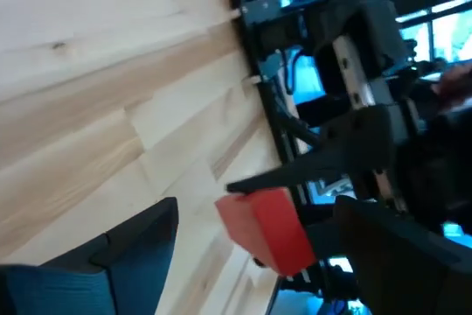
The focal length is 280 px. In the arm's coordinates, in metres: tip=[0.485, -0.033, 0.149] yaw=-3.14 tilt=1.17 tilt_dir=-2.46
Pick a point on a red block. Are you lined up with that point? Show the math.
Red block: pixel (259, 214)
Where the gripper would land if lowered straight down: (41, 220)
Error right in the picture ≈ 0.005 m
Error up in the picture ≈ -0.002 m
Picture right, in the arm's axes = (cos(yaw), sin(yaw)) = (cos(-3.14), sin(-3.14)) = (-1.000, -0.002)
Picture up, in the arm's axes = (-sin(yaw), cos(yaw)) = (0.002, -1.000)
Move = error right · picture right + error up · picture up = 0.005 · (-1.000, -0.002) + (-0.002) · (0.002, -1.000) = (-0.005, 0.002) m
New position = tip + move = (0.485, -0.033) + (-0.005, 0.002) = (0.480, -0.031) m
Length of the move = √((-0.005)² + 0.002²) = 0.005 m
Lined up (within 0.02 m)? 0.005 < 0.02, so yes
